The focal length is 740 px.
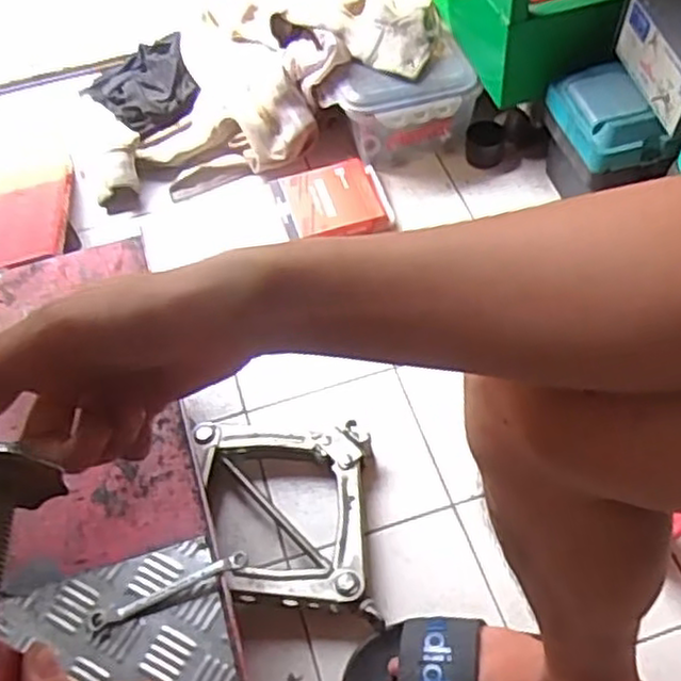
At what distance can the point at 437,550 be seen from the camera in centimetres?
80.7

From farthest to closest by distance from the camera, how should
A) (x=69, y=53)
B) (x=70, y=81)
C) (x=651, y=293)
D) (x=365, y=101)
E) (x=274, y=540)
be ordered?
1. (x=69, y=53)
2. (x=70, y=81)
3. (x=365, y=101)
4. (x=274, y=540)
5. (x=651, y=293)

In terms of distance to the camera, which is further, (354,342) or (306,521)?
(306,521)

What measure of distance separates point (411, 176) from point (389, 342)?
33.36 inches

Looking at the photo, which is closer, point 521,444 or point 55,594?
point 521,444

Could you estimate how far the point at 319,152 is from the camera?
1.151 metres

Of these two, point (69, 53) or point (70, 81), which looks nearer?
point (70, 81)

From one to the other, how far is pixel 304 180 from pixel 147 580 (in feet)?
2.100

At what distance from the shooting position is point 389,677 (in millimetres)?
721

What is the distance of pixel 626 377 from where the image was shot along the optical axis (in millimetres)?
304

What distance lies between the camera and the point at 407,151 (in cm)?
112.3

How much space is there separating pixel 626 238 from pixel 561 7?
764 millimetres

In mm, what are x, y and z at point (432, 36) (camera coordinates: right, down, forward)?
(129, -426, 1048)

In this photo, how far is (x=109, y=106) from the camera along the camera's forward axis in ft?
3.829

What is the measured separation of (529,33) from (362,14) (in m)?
0.255

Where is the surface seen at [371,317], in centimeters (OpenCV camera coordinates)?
(1.3, -1.0, 31.5)

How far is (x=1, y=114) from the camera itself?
1.247m

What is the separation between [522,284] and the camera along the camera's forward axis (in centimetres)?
29.9

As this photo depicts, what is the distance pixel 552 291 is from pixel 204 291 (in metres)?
0.142

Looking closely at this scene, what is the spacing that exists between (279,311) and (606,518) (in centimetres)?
22.9

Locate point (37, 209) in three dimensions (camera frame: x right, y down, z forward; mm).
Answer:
(-392, -170, 975)

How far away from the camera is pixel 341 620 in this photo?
76.3 centimetres

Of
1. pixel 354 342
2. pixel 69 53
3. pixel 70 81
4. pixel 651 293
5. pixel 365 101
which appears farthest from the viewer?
pixel 69 53
